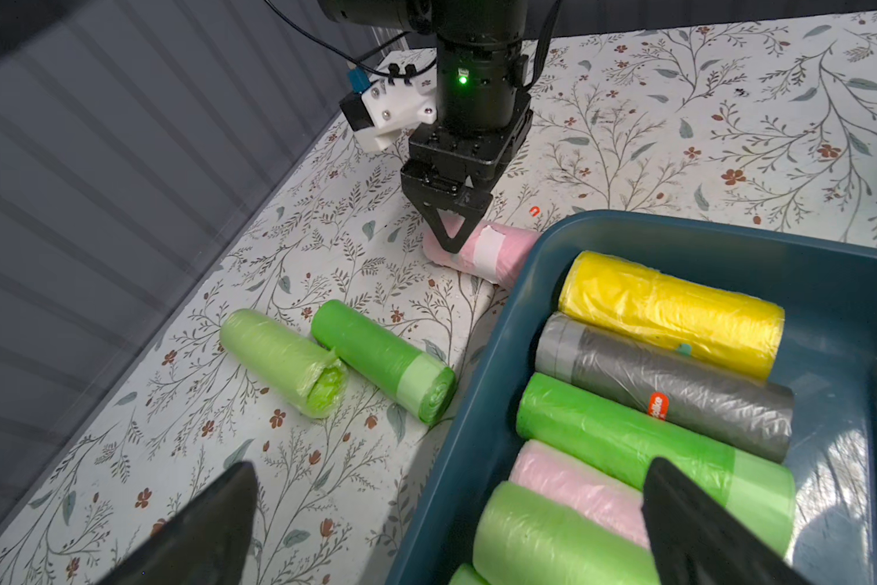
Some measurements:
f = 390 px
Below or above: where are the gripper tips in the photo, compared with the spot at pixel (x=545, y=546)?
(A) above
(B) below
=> A
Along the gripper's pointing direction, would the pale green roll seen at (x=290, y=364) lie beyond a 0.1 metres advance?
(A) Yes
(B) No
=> A
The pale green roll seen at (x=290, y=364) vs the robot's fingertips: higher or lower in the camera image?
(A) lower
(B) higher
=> B
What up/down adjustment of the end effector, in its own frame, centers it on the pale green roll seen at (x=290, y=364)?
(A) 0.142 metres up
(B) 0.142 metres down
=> B
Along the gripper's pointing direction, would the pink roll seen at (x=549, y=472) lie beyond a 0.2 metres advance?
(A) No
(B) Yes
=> A
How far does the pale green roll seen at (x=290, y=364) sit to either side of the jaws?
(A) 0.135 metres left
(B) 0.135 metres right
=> A
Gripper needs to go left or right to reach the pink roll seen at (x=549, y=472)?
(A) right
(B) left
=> A
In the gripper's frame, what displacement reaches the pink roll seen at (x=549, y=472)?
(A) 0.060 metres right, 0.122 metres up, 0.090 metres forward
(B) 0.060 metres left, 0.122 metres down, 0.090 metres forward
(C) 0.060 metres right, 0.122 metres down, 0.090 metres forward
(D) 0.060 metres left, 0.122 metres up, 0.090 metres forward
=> C
